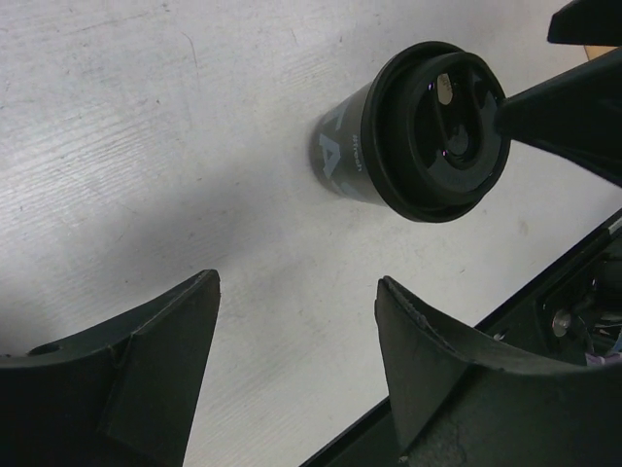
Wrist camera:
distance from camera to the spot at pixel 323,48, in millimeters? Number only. 260
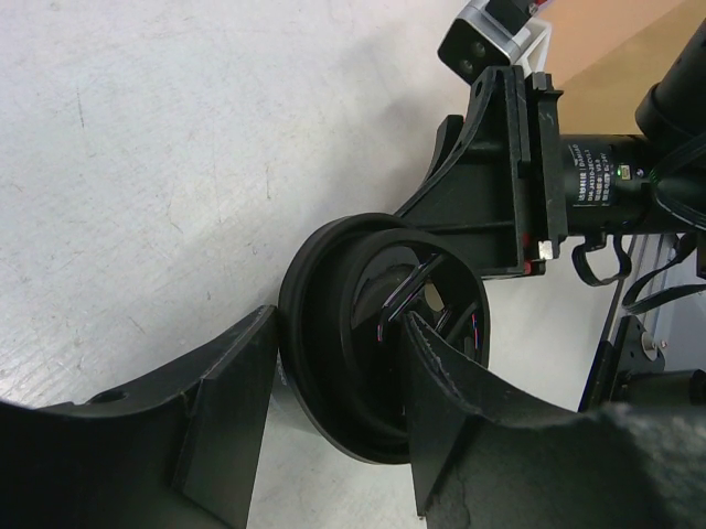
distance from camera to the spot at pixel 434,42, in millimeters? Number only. 385
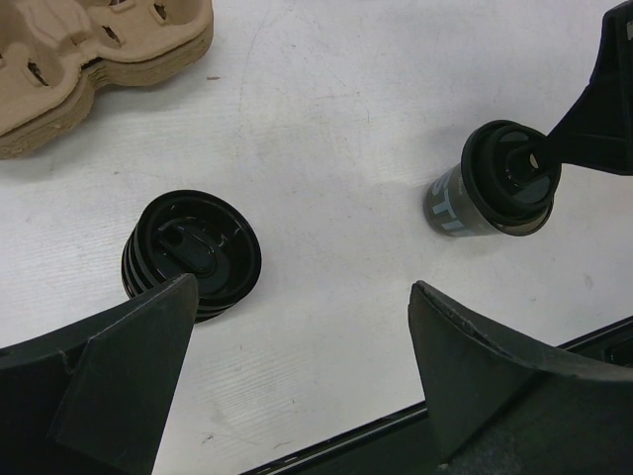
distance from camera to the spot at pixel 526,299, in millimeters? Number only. 426
